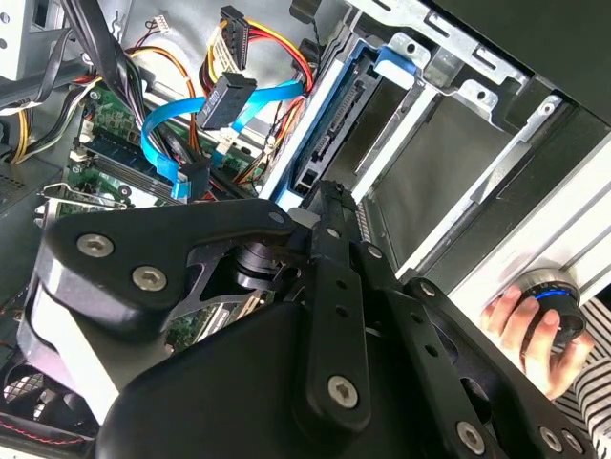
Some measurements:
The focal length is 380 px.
Given pixel [376, 83] and pixel [541, 341], the farther one from the lens is pixel [541, 341].
The distance from pixel [369, 124] to pixel [53, 258] is 0.137 m.
In the depth comparison of pixel [369, 124] and pixel [53, 258], the closer one is pixel [53, 258].
Of the two, pixel [365, 129] and pixel [457, 185], the farther is pixel [457, 185].
Looking through the camera, pixel [439, 91] is about 0.157 m away.
The distance separating pixel [457, 185] and pixel [439, 91] is roughly 0.077 m.
A straight line from pixel [365, 129] to pixel [541, 341] would be 0.320 m long.
